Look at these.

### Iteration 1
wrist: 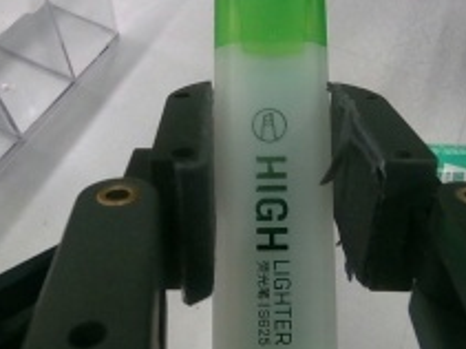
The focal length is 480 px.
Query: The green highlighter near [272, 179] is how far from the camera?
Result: 8.6 cm
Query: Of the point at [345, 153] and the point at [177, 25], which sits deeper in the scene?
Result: the point at [177, 25]
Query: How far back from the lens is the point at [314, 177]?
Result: 8.8 cm

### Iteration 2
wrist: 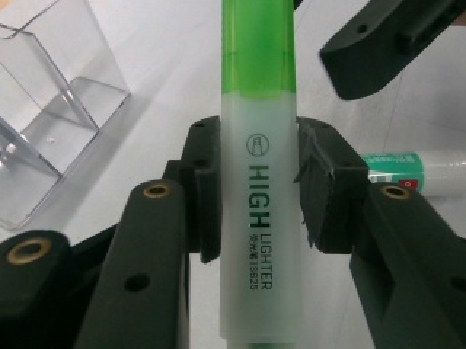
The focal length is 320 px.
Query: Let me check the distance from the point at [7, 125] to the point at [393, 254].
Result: 18.6 cm
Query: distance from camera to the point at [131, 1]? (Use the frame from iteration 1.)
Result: 28.4 cm
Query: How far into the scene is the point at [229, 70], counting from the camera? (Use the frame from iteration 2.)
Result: 8.9 cm
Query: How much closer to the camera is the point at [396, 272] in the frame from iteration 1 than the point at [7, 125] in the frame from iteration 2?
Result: 8.2 cm
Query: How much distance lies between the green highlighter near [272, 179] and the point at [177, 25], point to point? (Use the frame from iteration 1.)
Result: 20.9 cm
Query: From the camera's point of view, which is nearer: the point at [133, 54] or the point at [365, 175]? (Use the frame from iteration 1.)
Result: the point at [365, 175]
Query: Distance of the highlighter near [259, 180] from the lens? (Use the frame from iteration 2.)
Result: 8.7 cm
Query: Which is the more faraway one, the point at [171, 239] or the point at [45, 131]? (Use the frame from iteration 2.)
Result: the point at [45, 131]
